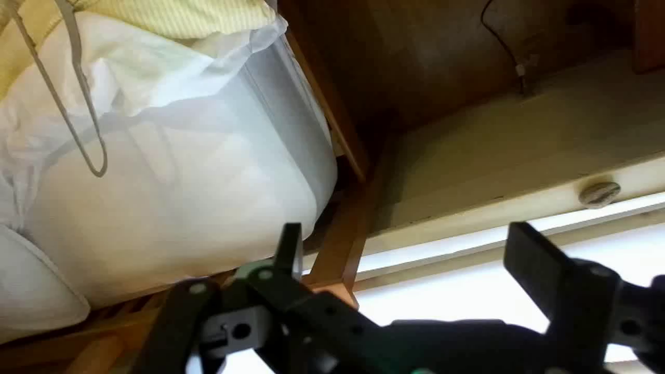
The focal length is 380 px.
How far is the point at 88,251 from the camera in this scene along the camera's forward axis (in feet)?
2.928

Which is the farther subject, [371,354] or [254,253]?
[254,253]

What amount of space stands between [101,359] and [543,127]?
1.075m

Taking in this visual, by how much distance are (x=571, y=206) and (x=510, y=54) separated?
750mm

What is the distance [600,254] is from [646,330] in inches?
22.37

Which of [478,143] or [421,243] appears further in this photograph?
[478,143]

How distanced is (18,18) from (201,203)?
39.6 cm

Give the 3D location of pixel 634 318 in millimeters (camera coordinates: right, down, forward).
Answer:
(88, 38, 112)

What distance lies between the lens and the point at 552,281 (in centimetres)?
12.7

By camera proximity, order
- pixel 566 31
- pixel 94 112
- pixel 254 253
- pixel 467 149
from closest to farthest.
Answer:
1. pixel 94 112
2. pixel 254 253
3. pixel 467 149
4. pixel 566 31

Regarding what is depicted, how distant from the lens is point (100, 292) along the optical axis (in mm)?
964

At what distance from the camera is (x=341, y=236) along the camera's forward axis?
72.8 centimetres

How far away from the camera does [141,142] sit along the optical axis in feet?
2.268

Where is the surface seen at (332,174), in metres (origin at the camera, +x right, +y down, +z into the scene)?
(-0.005, -0.030, 0.788)

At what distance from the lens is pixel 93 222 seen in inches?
32.97

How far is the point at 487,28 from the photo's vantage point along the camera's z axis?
3.829 ft

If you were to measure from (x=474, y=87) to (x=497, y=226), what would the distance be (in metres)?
0.753

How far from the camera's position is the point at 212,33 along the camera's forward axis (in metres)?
0.539

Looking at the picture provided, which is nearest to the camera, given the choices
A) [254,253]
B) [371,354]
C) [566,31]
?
[371,354]

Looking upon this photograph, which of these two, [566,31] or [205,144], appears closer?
[205,144]

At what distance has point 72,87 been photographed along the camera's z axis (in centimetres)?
56.5

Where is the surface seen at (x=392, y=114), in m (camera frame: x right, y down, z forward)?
(0.206, -0.266, 1.357)

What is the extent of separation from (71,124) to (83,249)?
1.260 ft
